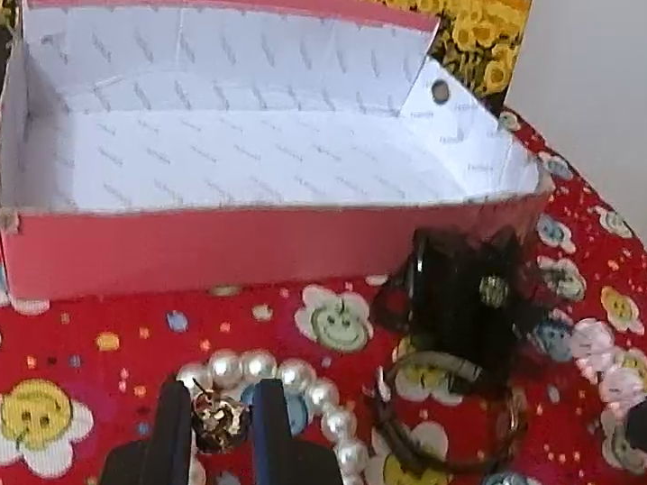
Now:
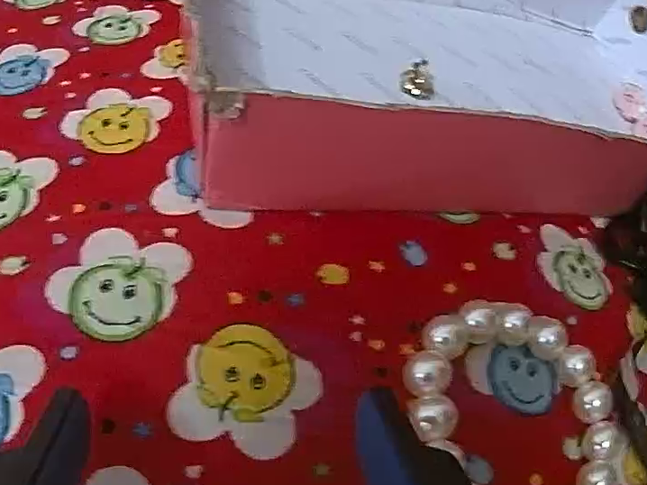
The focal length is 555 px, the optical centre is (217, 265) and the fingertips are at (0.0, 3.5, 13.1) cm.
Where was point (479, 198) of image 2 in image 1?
[243, 273]
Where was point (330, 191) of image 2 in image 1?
[107, 280]
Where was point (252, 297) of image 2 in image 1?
[43, 362]
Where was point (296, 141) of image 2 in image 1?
[66, 247]
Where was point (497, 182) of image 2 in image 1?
[257, 259]
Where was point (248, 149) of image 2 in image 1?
[31, 257]
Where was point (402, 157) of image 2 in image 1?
[153, 251]
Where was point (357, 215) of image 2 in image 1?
[133, 297]
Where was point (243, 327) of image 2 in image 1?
[36, 383]
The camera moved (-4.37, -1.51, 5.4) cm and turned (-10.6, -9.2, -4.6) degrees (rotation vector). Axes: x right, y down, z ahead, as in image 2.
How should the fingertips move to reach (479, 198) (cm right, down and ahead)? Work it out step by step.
Match in image 1: (243, 273)
Lens distortion: too large to triangulate
Depth by eye: about 17.7 cm
Right of the camera: about 9.1 cm
Down from the camera: about -2.3 cm
Offset = (right, down, depth) - fingertips = (9.1, -2.3, 17.7) - (0.0, 3.5, 13.1) = (9.1, -5.8, 4.6) cm
Between the fingers? no
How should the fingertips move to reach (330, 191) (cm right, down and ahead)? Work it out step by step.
Match in image 1: (107, 280)
Lens distortion: small
Without the rotation = (107, 280) rotated by (10.6, 9.2, 4.6) degrees = (200, 172)
Shift in x = 200 - 330 = -130 px
Pixels from centre = 200 - 217 = -17 px
Depth = (focal length * move right - pixels from centre * move ahead) / shift = (555 * (-4.37) - (-17) * 5.4) / (-130) = (-2425.35 - (-91.8)) / (-130) = -2333.55 / (-130) = 18.0 cm
Right of the camera = (x - centre x) * depth / focal length = (330 - 217) * 18.0 / 555 = 3.7 cm
Down from the camera = (y - centre y) * depth / focal length = (191 - 265) * 18.0 / 555 = -2.4 cm
Offset = (right, down, depth) - fingertips = (3.7, -2.4, 18.0) - (0.0, 3.5, 13.1) = (3.7, -5.9, 4.9) cm
Between the fingers? no
